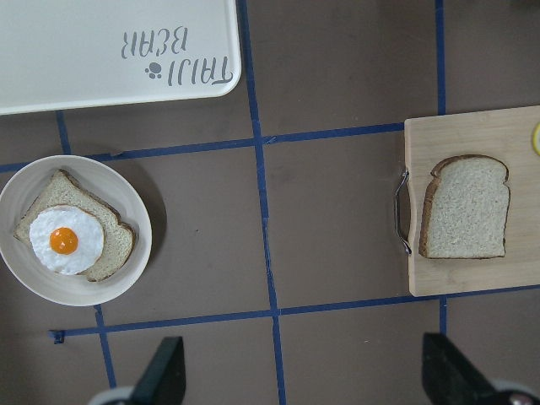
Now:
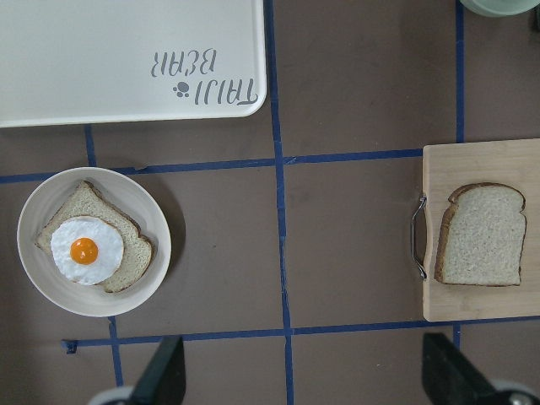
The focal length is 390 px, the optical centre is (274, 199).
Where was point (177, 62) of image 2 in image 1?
[147, 41]
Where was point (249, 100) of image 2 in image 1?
[224, 79]
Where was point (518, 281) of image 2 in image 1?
[503, 252]
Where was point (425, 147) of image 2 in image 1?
[406, 120]
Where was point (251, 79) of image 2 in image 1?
[225, 57]
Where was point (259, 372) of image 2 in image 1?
[248, 353]
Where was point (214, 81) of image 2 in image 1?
[187, 60]
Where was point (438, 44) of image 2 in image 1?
[416, 13]
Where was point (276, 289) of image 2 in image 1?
[261, 271]
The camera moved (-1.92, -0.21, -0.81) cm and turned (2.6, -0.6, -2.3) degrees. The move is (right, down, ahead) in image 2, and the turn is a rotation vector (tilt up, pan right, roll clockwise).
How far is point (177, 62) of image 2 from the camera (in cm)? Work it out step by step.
Same point in image 1: (147, 41)
Lens distortion: small
Without the rotation = (147, 41) rotated by (-2.6, 0.6, 2.3) degrees = (160, 57)
Parallax in x = 160 − 177 = -17 px
Pixels from centre = 160 − 274 = -114 px
Depth = (focal length × move right − pixels from centre × move ahead) / parallax = (390 × (-1.92) − (-114) × (-0.81)) / (-17) = (-748.8 − 92.34) / (-17) = -841.14 / (-17) = 49.5 cm
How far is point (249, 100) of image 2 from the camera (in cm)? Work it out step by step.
Same point in image 1: (224, 79)
Lens distortion: small
Without the rotation = (224, 79) rotated by (-2.6, 0.6, 2.3) degrees = (233, 96)
Parallax in x = 233 − 249 = -16 px
Pixels from centre = 233 − 274 = -41 px
Depth = (focal length × move right − pixels from centre × move ahead) / parallax = (390 × (-1.92) − (-41) × (-0.81)) / (-16) = (-748.8 − 33.21) / (-16) = -782.01 / (-16) = 48.9 cm
